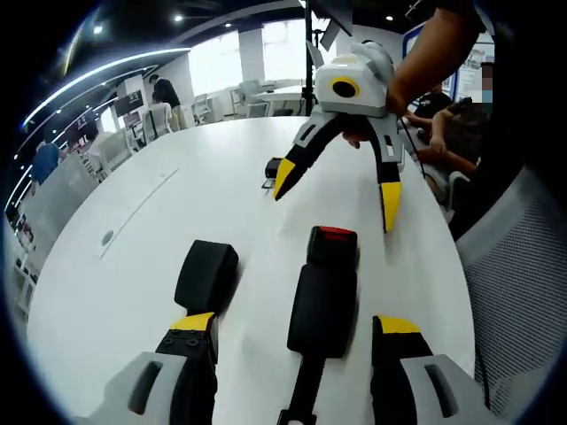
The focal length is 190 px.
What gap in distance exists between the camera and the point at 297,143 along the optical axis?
8.20 inches

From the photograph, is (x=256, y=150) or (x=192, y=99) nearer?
(x=256, y=150)

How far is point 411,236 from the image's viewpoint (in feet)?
0.686

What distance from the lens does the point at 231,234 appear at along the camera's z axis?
0.229 m

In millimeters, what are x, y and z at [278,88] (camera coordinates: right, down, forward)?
(-288, -2901, 3106)

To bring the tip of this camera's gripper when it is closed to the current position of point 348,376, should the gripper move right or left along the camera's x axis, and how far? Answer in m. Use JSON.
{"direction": "right", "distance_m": 0.042}

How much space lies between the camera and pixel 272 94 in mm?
1628

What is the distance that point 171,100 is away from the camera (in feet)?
6.734

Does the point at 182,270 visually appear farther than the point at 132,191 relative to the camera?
No

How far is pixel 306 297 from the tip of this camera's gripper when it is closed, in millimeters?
24

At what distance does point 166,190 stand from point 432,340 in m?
0.490

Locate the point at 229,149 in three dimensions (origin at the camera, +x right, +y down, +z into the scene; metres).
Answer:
(-0.166, -0.206, 0.441)

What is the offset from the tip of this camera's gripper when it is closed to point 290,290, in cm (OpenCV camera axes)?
(-0.6, 0.2, 5.8)

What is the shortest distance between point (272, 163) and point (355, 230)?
0.586 ft

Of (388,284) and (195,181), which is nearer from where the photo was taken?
(388,284)

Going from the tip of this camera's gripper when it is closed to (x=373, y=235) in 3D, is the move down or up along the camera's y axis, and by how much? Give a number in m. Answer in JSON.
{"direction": "up", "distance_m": 0.050}

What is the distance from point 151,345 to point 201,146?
0.541 metres

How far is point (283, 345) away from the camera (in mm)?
137

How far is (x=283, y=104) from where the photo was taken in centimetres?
223.1

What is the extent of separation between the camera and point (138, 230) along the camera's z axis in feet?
0.811

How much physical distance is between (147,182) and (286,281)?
1.486 feet

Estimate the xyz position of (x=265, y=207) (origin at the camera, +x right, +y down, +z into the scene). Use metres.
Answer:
(-0.038, -0.029, 0.262)

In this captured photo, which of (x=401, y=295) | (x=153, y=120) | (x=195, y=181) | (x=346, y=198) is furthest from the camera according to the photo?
(x=153, y=120)

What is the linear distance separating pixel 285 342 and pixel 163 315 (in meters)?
0.134

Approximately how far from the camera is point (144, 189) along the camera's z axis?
13.67 inches

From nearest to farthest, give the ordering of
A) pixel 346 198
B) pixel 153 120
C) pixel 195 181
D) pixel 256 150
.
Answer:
pixel 346 198 < pixel 195 181 < pixel 256 150 < pixel 153 120

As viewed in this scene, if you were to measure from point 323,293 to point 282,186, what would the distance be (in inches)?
5.16
